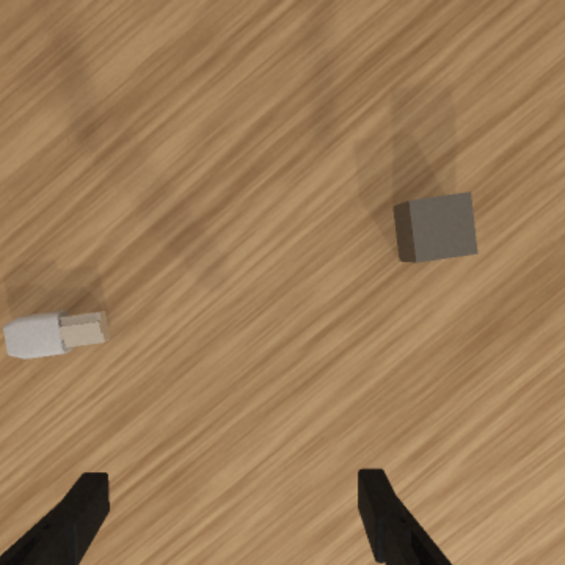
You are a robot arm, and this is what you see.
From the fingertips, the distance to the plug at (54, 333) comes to 92 mm.
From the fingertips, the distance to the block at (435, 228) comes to 107 mm.
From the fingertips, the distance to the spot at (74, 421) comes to 89 mm.
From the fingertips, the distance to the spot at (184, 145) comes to 125 mm.
